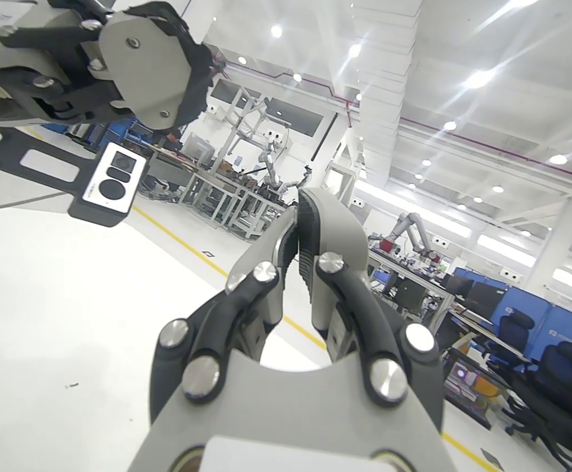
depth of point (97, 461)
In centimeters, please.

I'd say 27.6 centimetres.

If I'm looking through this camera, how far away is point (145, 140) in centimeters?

Maybe 406.2 centimetres.

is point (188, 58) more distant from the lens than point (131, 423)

no

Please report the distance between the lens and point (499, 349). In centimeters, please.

About 271.4 centimetres from the camera.

